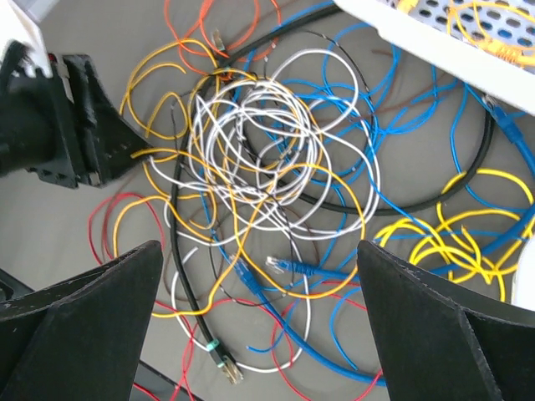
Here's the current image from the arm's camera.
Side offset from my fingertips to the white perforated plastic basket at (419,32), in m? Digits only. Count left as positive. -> -0.092
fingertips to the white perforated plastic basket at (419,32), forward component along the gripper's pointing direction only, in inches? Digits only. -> 4.5
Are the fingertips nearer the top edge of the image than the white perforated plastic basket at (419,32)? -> no
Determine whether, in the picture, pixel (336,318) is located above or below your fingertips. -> below
